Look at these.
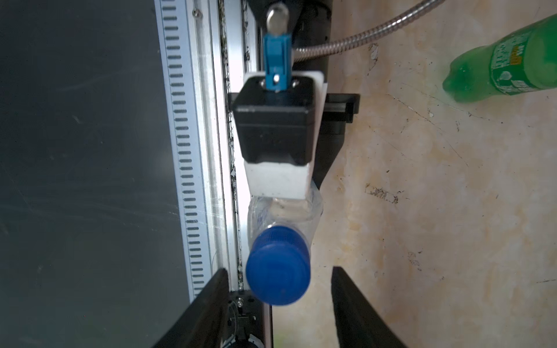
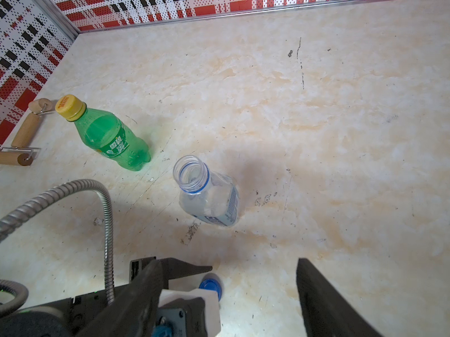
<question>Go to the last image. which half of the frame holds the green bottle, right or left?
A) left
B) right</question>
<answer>A) left</answer>
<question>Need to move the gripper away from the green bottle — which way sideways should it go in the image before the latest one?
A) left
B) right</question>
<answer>A) left</answer>
